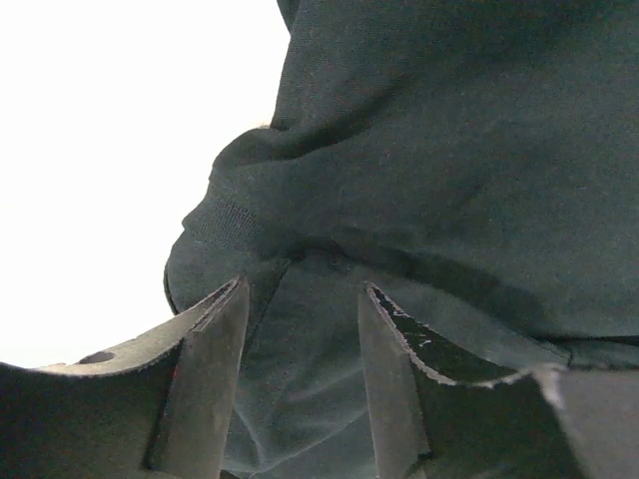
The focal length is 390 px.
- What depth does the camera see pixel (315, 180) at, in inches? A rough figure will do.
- 6 inches
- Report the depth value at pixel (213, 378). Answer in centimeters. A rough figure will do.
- 10 centimeters
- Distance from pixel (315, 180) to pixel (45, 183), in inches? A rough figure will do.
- 5 inches
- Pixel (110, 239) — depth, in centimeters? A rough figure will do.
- 19 centimeters
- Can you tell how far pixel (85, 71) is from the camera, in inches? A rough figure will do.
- 6 inches
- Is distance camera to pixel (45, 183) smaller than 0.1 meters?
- No
